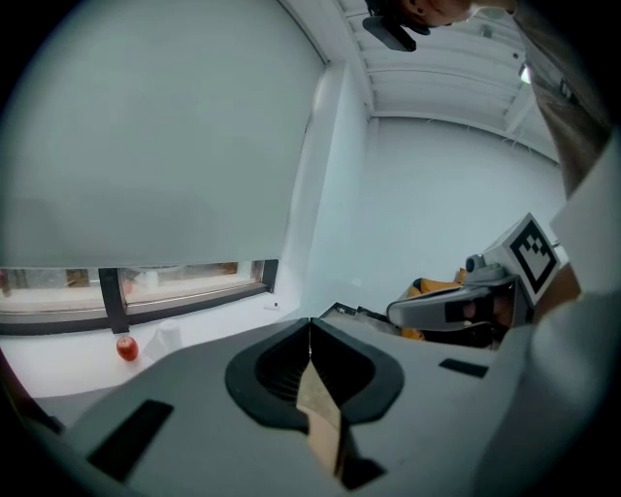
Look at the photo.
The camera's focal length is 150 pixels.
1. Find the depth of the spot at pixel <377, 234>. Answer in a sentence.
The camera is separated from the spot at pixel <377, 234> by 1.67 m.
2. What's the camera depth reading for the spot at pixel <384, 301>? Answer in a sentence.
Measured from the camera, the spot at pixel <384, 301> is 1.63 m away.
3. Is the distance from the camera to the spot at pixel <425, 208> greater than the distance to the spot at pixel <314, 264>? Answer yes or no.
yes
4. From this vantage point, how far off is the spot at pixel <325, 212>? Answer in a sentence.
The range from the camera to the spot at pixel <325, 212> is 0.98 m.
